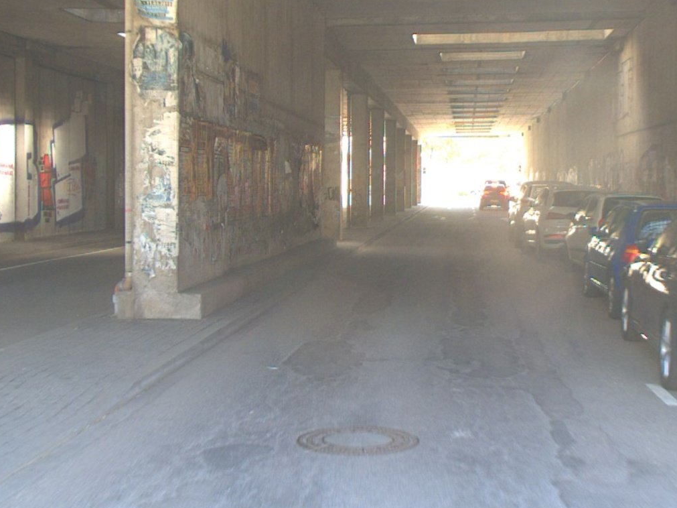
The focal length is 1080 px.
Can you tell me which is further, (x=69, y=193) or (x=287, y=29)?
(x=69, y=193)

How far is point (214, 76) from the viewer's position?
13.3 m

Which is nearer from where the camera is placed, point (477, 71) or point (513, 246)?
point (513, 246)

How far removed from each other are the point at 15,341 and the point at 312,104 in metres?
11.7

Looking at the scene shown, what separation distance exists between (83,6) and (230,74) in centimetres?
920

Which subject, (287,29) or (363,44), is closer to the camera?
(287,29)

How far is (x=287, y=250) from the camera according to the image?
18980 mm

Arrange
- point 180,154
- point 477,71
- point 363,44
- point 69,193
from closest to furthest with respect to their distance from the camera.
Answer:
point 180,154 → point 363,44 → point 69,193 → point 477,71

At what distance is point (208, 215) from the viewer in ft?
42.7

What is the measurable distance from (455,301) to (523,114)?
41.7 metres

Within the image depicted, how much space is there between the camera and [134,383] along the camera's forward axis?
8298mm

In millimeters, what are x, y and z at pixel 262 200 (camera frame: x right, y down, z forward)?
(-1151, -781, 16529)

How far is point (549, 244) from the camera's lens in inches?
868

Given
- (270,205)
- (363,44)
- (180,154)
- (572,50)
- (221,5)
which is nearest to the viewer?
(180,154)

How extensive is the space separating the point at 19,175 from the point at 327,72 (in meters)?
8.40

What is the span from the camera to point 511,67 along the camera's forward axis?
34725 millimetres

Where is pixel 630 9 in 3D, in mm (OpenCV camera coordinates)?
(6393, -5111, 23169)

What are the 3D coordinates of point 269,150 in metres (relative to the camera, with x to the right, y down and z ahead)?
(-1.07, -1.52, 16.78)

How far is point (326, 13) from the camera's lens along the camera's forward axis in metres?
23.4

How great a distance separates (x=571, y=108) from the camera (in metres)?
40.2

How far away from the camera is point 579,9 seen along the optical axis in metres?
23.3

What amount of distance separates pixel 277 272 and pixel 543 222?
789 centimetres

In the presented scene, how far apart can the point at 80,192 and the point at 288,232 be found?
15.7m
